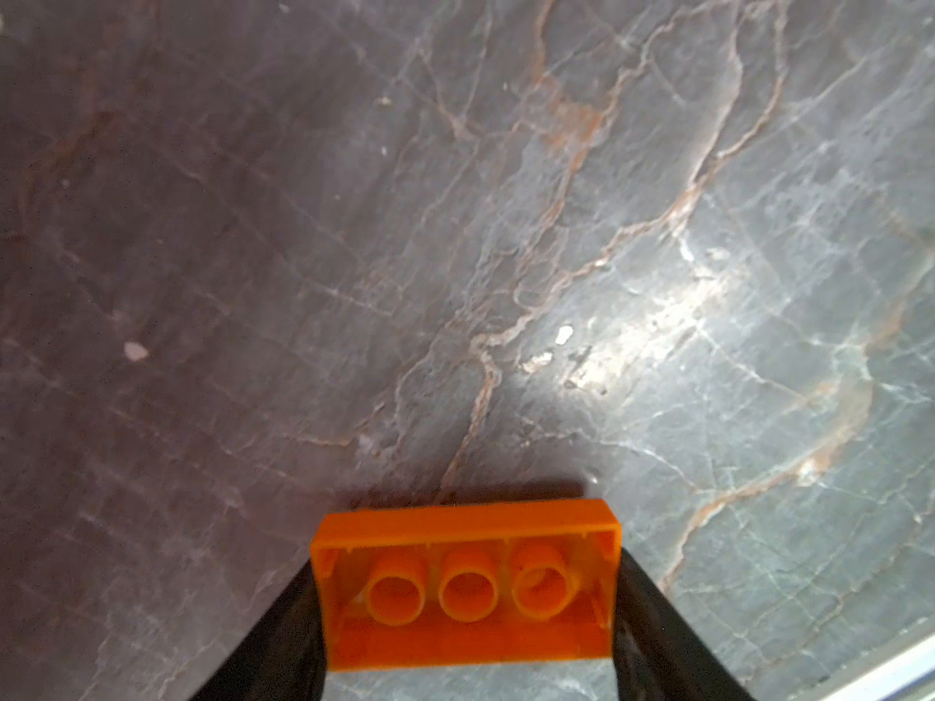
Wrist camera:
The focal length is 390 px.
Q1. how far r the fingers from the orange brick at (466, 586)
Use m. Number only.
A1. 0.006

